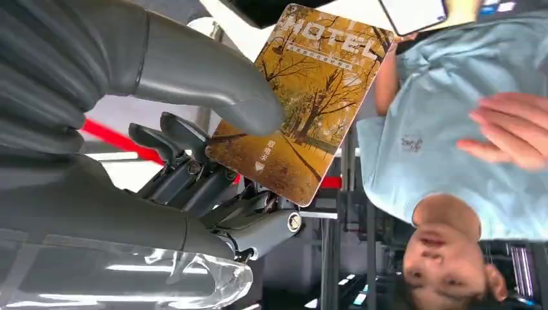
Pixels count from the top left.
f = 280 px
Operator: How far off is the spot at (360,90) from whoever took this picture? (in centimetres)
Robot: 12.5cm.
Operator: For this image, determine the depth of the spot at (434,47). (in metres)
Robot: 0.561m.
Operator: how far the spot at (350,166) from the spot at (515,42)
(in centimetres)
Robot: 93.3cm.
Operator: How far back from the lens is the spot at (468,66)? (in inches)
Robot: 20.9in.
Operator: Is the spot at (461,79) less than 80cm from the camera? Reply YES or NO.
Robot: YES.
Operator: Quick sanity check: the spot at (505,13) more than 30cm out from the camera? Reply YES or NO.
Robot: YES.
